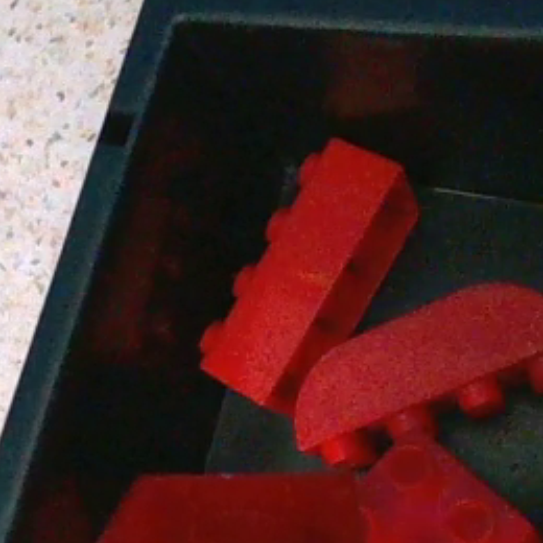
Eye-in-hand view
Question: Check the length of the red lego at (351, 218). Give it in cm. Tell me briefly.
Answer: 6.3 cm, roughly.

